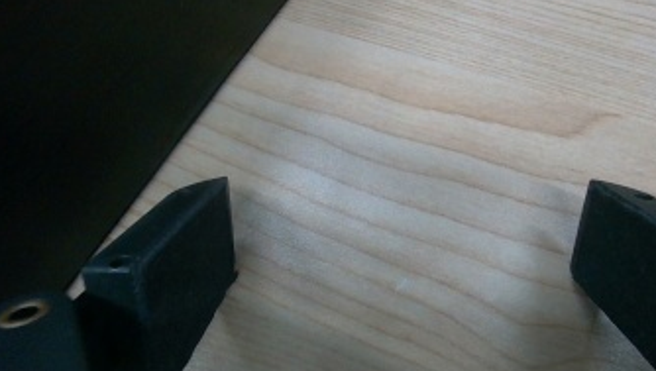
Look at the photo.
| larger camera distance the surface at column 588, row 360 or the surface at column 215, row 55 | the surface at column 215, row 55 |
| larger camera distance the surface at column 130, row 71 or the surface at column 183, row 150 | the surface at column 183, row 150 |
| depth reading for the surface at column 539, row 360 | 89 mm |
